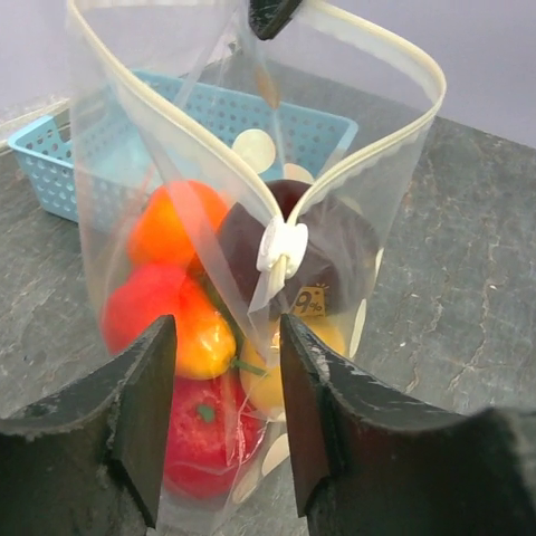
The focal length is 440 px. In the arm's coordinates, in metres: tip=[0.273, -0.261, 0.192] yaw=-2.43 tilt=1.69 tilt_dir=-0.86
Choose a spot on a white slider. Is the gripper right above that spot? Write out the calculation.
White slider: pixel (280, 248)
Where the gripper would land: (230, 498)
Error right in the image ≈ 0.017 m
Error up in the image ≈ 0.006 m
Image right, in the arm's axes = (cos(yaw), sin(yaw)) = (cos(-2.43), sin(-2.43)) = (-0.757, -0.653)
Image up, in the arm's axes = (-sin(yaw), cos(yaw)) = (0.653, -0.757)
Move = error right × image right + error up × image up = 0.017 × (-0.757, -0.653) + 0.006 × (0.653, -0.757) = (-0.009, -0.016) m
New position = tip + move = (0.273, -0.261) + (-0.009, -0.016) = (0.264, -0.277) m
Distance to move = √((-0.009)² + (-0.016)²) = 0.018 m
Lined up (within 0.02 m)? 0.018 < 0.02, so yes
